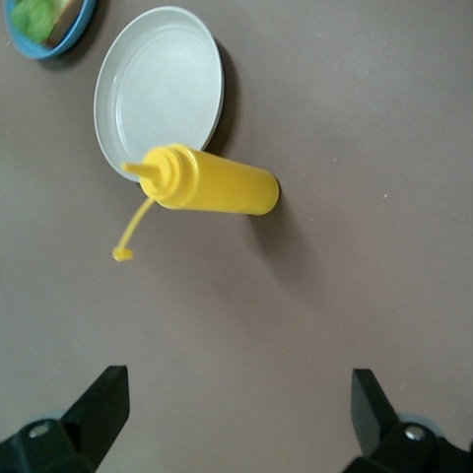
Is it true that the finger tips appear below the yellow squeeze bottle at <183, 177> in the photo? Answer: Yes.
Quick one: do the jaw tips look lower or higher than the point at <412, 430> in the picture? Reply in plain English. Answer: In the picture, the jaw tips appear higher than the point at <412, 430>.
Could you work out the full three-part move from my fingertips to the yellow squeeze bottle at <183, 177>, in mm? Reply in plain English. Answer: Along the gripper's own axes, the yellow squeeze bottle at <183, 177> is offset from the fingertips by 46mm left, 89mm up and 110mm forward.
